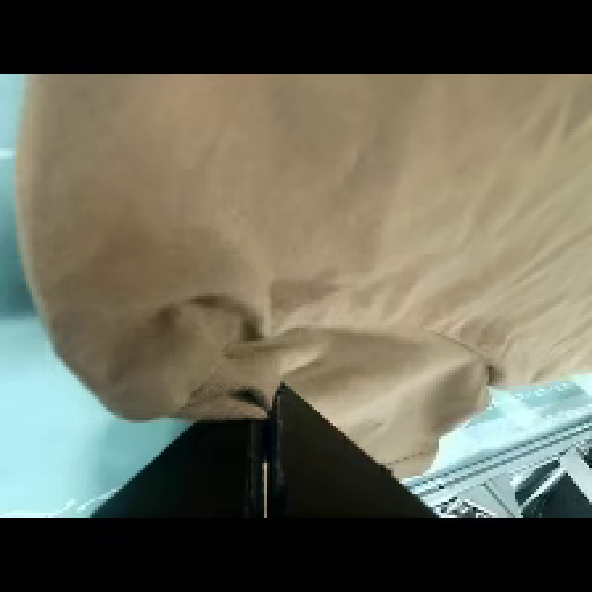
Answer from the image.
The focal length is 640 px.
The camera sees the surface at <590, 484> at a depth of 23.1 inches.
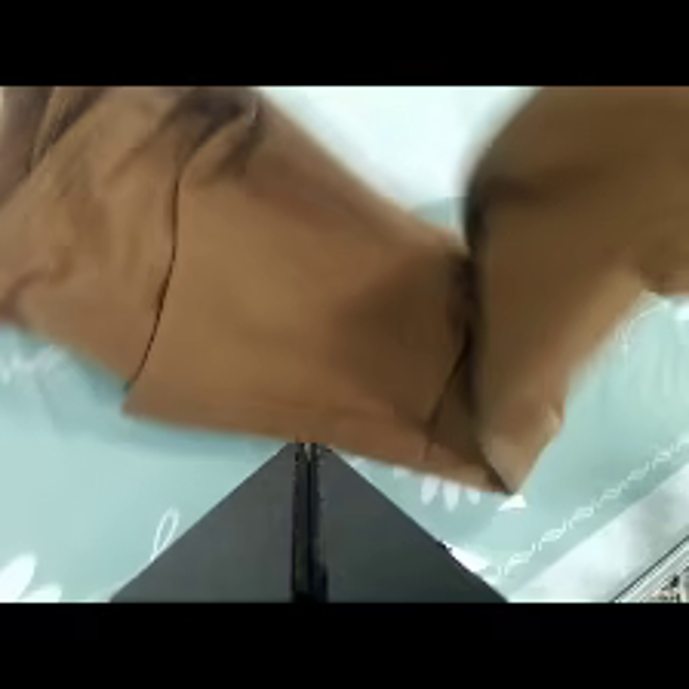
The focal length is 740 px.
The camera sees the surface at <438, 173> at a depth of 18.3 inches.
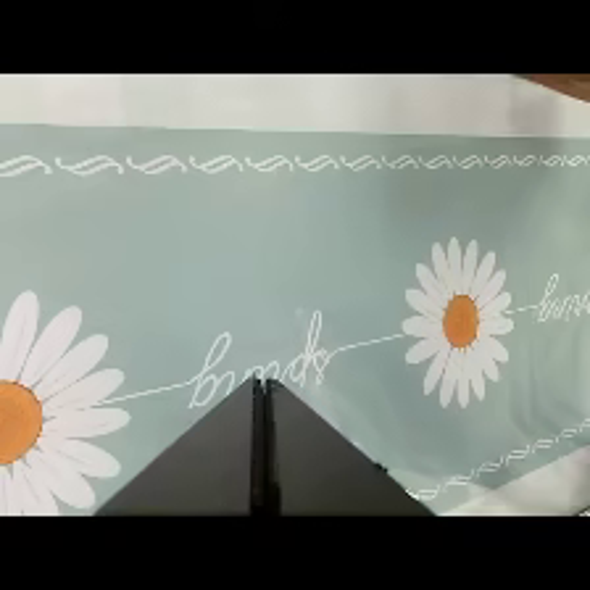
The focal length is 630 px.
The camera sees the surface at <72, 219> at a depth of 11.8 inches.
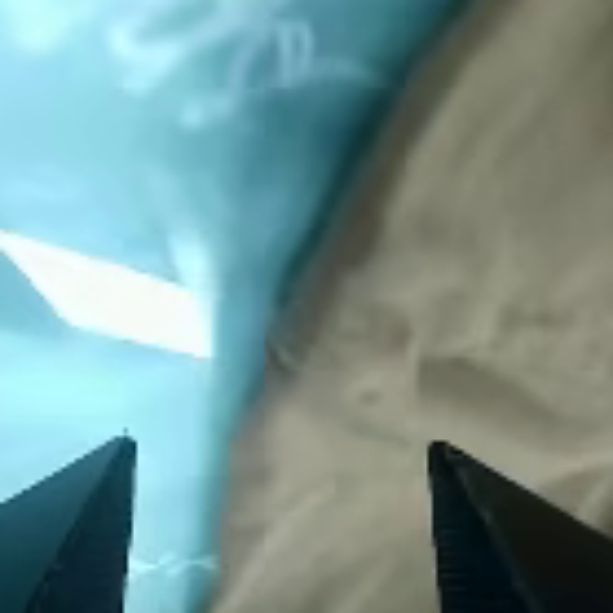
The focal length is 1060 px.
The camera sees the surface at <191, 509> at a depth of 8.9 inches.
